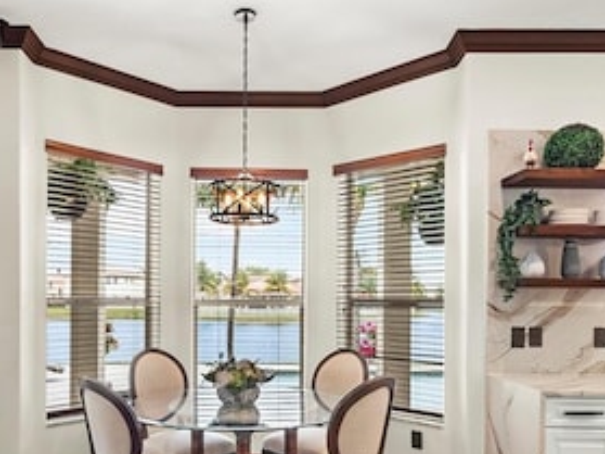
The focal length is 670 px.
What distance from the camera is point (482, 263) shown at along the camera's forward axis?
13.3ft

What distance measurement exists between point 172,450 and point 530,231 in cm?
233

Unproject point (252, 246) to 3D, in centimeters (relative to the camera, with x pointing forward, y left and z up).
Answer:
(502, 38, -16)

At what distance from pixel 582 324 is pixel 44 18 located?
355 cm

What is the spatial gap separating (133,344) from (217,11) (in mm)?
2327

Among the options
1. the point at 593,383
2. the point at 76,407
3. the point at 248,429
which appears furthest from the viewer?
the point at 76,407

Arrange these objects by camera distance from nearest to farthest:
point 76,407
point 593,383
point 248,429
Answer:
point 248,429
point 593,383
point 76,407

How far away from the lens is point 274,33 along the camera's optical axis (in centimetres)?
411

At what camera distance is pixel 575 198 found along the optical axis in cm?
409

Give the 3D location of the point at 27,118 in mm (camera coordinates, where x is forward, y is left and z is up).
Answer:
(4078, 1663, 641)

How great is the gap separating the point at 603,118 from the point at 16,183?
11.4 ft

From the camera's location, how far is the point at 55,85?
4322mm

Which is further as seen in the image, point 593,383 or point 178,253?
point 178,253

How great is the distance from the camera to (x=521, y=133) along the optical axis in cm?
411

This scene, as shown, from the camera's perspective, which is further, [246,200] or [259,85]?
[259,85]

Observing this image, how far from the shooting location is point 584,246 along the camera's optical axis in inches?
160

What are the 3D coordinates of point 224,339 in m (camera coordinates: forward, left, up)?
(4.94, 0.59, -0.85)

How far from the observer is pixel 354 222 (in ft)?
16.2

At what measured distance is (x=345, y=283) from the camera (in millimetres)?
4883

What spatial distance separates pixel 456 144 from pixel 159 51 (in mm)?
1941

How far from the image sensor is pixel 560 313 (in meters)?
4.02

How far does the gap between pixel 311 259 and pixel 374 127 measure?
104 centimetres

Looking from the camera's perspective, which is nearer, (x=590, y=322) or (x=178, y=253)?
(x=590, y=322)
